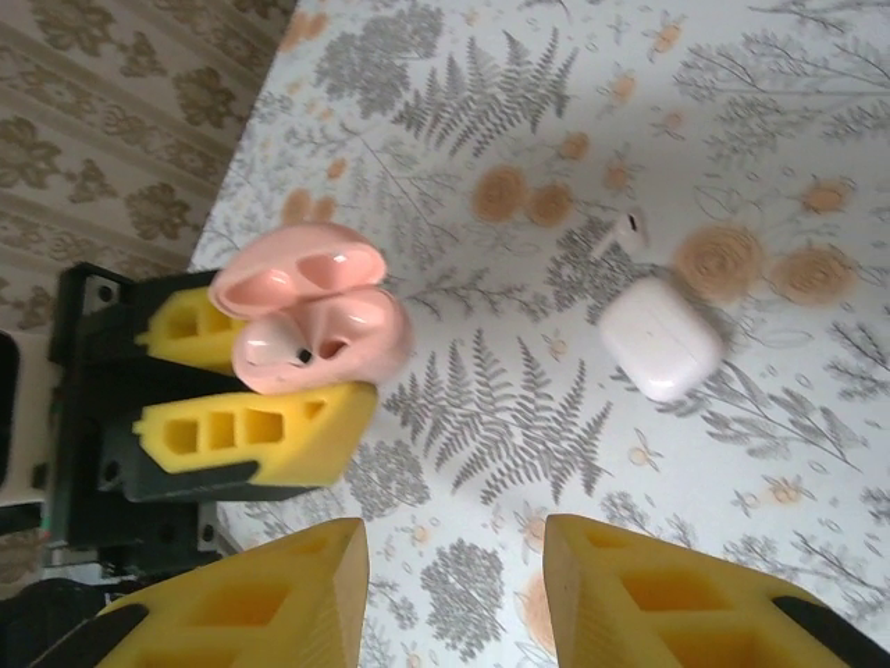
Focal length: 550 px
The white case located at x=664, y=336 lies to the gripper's right.
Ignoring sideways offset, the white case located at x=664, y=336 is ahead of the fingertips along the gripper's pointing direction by 16 centimetres.
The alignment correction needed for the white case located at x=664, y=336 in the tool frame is 10 centimetres right and 4 centimetres down.
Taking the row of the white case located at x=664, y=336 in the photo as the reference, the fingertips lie below it.
